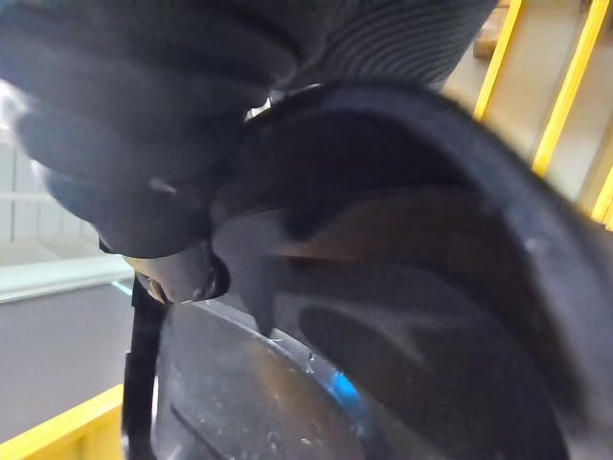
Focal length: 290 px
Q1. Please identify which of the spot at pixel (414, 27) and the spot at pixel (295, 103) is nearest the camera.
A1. The spot at pixel (295, 103)

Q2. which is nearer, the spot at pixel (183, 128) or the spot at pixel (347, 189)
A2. The spot at pixel (183, 128)

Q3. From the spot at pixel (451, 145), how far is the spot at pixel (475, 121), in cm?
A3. 0.6 centimeters

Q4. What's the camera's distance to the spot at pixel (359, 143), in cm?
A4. 6.9 centimeters

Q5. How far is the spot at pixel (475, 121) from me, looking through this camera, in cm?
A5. 5.9 centimeters

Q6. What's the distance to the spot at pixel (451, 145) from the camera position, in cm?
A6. 6.0 centimeters

